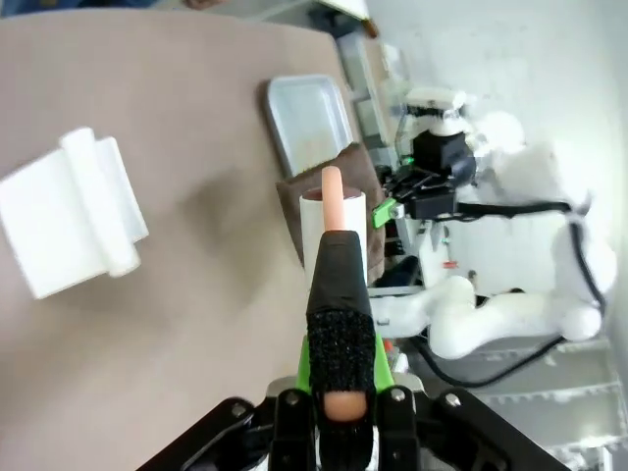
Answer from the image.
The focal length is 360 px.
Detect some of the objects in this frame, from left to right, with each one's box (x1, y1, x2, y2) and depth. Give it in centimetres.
- white paper towel: [0, 129, 148, 298], 22.3 cm
- silver metal tray: [267, 75, 353, 177], 69.1 cm

